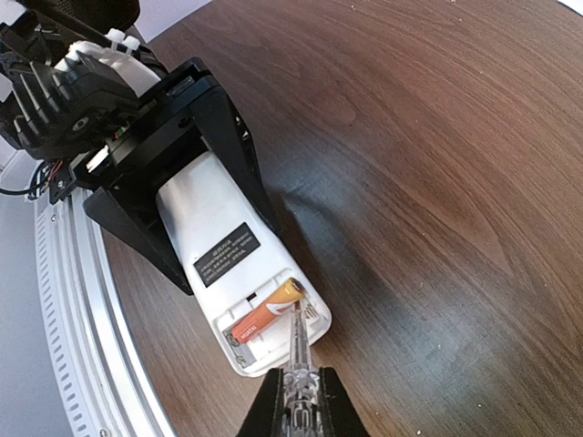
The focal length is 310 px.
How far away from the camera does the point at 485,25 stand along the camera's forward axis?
278 millimetres

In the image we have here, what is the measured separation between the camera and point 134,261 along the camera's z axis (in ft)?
0.855

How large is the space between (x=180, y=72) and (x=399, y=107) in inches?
7.47

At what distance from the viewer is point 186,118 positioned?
151mm

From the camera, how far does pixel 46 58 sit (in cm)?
6.5

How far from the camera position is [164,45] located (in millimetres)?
436

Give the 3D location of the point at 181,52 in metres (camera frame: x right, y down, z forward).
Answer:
(-0.174, -0.250, 0.403)

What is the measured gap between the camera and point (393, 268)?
0.660ft

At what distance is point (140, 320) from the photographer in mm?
234

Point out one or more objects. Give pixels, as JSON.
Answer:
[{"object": "clear-shafted screwdriver", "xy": [296, 360]}]

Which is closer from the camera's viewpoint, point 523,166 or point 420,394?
point 420,394

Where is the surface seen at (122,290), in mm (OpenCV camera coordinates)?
(-161, 69, 251)

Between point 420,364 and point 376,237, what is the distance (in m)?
0.093

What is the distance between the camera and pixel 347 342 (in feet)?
0.618

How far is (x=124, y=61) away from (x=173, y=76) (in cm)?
3.7

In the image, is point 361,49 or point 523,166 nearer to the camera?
point 523,166

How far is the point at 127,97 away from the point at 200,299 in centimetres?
10.1

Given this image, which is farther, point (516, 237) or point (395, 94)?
point (395, 94)
